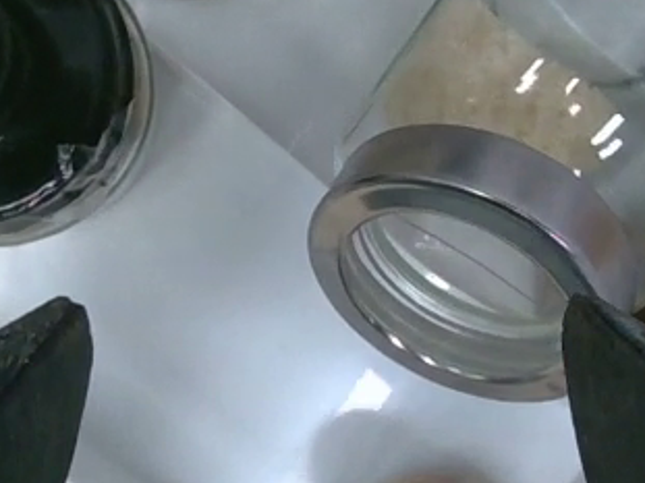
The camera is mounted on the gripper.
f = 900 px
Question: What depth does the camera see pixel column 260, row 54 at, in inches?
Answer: Somewhere near 10.7 in.

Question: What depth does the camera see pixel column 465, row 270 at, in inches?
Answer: Somewhere near 7.3 in.

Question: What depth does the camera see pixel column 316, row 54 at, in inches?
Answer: Somewhere near 10.8 in.

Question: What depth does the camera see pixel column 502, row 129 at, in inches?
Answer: Somewhere near 6.9 in.

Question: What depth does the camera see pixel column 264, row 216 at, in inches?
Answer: Somewhere near 10.8 in.

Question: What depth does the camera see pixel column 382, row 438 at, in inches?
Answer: Somewhere near 11.2 in.

